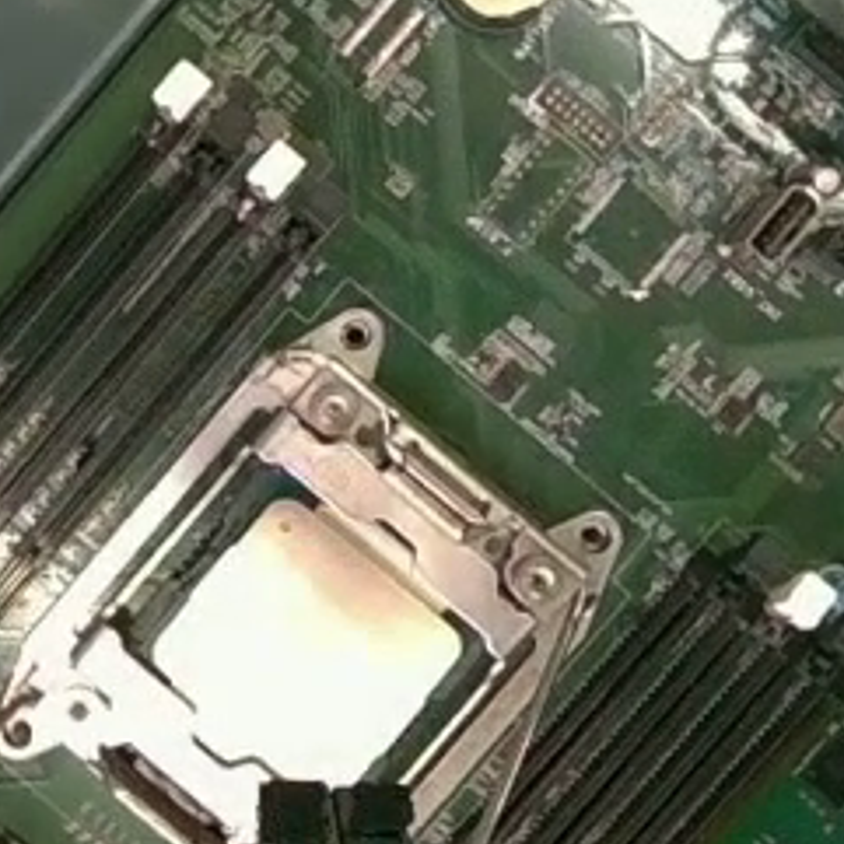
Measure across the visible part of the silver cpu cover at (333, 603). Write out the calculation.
Actual size ≈ 8.2 cm
Edges: (154, 817), (454, 460)
Size in the image = √((454 - 154)² + (817 - 460)²) = 466 px
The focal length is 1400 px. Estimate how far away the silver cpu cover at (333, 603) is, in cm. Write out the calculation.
Depth = focal length × actual size / size in the image = 1400 × 8.2 / 466 = 24.6 cm
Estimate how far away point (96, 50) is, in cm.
23.5
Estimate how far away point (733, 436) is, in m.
0.247
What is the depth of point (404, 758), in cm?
24.3
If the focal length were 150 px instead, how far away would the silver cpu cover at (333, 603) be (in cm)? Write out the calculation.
Depth = focal length × actual size / size in the image = 150 × 8.2 / 466 = 2.6 cm
